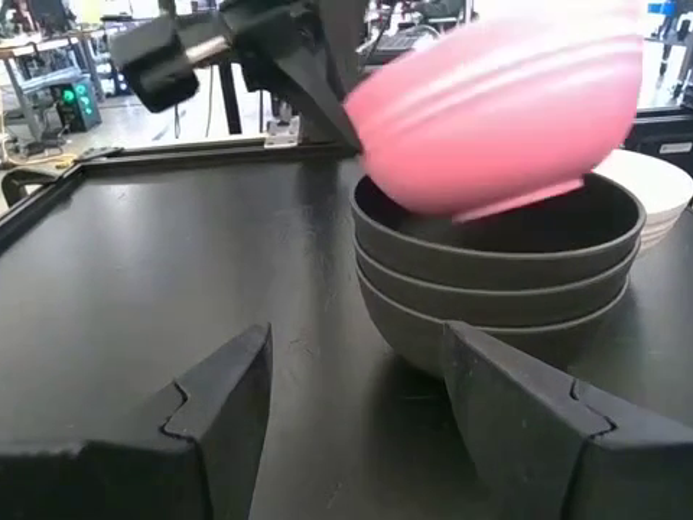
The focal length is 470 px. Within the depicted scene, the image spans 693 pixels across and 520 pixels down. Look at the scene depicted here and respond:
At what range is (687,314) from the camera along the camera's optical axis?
0.35 meters

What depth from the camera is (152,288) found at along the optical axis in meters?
0.41

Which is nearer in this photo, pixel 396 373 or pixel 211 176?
pixel 396 373

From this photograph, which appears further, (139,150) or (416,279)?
(139,150)

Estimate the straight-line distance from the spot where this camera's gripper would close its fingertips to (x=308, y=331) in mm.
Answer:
244

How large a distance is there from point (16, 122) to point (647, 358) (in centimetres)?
540.1

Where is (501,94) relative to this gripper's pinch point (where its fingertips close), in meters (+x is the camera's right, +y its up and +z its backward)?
(0.058, 0.085, -0.079)

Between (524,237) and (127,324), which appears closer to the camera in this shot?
(524,237)

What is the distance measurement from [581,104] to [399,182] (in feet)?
0.26

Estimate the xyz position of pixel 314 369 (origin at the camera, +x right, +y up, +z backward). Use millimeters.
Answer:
(-22, -73, -313)

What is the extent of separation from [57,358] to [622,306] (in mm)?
423

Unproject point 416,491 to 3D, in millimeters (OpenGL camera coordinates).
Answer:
(35, -116, -234)

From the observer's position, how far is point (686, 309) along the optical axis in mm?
353

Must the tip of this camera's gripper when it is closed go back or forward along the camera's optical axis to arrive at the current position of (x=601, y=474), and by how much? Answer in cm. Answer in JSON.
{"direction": "back", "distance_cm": 5.2}

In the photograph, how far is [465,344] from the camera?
0.09 metres

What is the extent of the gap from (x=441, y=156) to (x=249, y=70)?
120 millimetres

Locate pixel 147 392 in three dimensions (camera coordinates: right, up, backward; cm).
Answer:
(-13.1, -8.7, -29.9)

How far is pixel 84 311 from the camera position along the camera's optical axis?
38.1 cm

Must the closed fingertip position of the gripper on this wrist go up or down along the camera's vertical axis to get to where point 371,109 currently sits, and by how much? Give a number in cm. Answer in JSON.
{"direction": "up", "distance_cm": 8.9}

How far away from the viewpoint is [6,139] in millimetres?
3990

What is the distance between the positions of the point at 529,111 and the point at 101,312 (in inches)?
13.90

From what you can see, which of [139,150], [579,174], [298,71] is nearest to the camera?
[579,174]

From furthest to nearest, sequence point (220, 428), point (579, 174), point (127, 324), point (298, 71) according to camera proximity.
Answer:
point (127, 324) > point (298, 71) > point (579, 174) > point (220, 428)

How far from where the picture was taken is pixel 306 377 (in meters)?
0.31

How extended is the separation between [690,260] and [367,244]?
328mm

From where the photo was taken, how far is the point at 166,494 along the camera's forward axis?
0.05 m

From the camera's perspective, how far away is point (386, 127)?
0.694 feet
